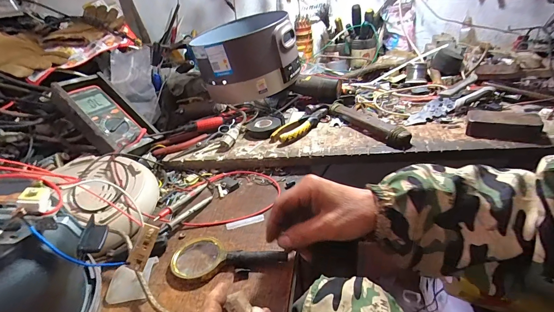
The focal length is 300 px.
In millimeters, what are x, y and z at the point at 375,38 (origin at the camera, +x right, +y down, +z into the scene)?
(300, -360, 912)

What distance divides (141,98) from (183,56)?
29.0 cm

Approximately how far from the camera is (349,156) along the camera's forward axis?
1.741 ft

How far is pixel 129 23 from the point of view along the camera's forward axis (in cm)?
86.1

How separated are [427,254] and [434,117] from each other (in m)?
0.344

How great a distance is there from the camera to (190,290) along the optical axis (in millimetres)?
354

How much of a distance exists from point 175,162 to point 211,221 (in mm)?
186

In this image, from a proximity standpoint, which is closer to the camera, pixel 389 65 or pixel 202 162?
pixel 202 162

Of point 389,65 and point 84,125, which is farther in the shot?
point 389,65

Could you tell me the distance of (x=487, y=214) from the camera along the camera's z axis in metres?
0.325

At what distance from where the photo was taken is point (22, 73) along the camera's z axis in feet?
2.291

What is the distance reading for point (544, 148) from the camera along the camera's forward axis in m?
0.472

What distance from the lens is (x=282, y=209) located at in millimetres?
338

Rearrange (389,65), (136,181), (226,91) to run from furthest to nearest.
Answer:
(389,65)
(226,91)
(136,181)

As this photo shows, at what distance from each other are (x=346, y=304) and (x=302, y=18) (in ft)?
2.814

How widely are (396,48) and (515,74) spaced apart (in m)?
0.304

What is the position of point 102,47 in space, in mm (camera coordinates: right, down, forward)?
(-465, -290, 795)

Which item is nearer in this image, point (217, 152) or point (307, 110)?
point (217, 152)

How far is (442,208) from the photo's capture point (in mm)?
319

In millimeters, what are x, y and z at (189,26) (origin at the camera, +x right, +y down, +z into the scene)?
(-313, -461, 1065)

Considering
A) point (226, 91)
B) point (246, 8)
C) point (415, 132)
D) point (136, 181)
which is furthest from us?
point (246, 8)

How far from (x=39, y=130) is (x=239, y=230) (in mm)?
497

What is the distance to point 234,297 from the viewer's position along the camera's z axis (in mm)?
261
